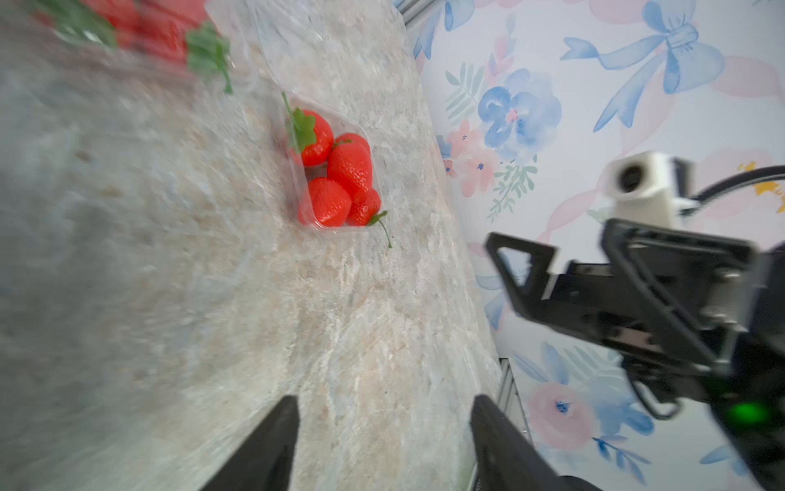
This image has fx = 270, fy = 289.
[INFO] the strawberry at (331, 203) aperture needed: 30 mm
